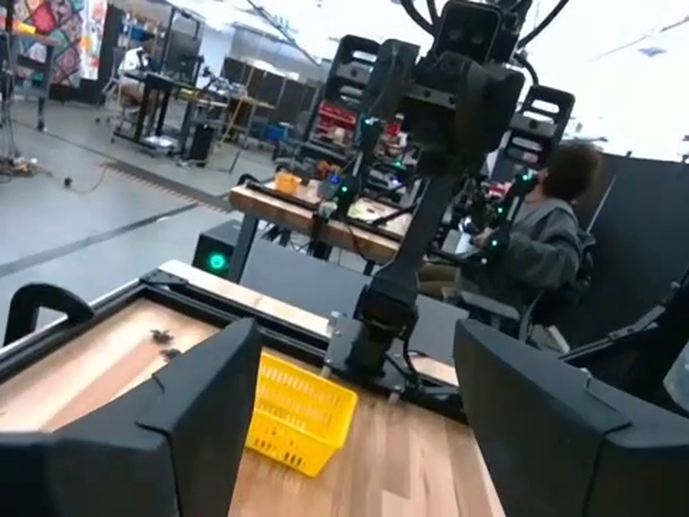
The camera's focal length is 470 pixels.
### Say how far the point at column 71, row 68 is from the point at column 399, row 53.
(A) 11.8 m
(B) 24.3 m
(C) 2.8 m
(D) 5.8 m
D

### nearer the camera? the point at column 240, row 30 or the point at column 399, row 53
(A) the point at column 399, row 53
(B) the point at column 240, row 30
A

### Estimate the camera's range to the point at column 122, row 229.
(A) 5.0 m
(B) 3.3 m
B

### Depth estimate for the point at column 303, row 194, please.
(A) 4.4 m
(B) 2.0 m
B

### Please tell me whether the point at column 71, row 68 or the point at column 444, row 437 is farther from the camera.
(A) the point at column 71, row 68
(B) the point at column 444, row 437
A

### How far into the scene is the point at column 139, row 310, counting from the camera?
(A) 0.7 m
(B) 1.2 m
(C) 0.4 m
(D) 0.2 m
A

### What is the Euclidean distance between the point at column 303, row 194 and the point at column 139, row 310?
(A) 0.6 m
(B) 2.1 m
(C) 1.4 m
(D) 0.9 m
C

